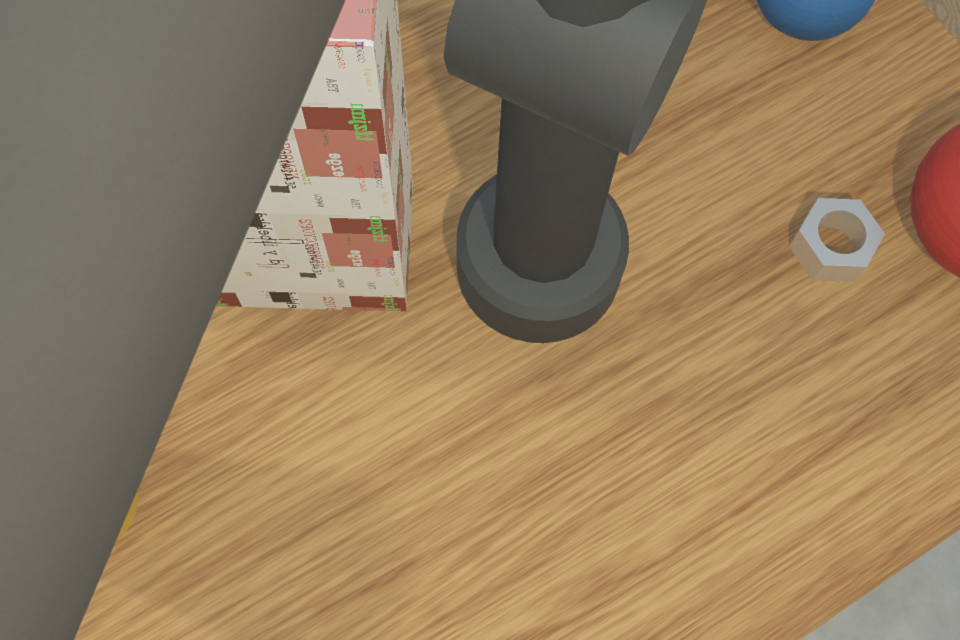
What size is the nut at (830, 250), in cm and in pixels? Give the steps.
Actual size ≈ 4.0 cm
Opposite edges: (814, 279), (860, 200)
Size in pixels = √((860 - 814)² + (279 - 200)²) = 91 px
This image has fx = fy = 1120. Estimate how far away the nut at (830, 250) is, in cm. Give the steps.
Depth = focal length × actual size / size in pixels = 1120 × 4.0 / 91 = 49.2 cm
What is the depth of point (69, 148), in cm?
8.5
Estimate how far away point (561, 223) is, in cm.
40.1
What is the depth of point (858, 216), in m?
0.485
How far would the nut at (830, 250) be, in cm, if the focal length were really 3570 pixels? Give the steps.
Depth = focal length × actual size / size in pixels = 3570 × 4.0 / 91 = 156.9 cm
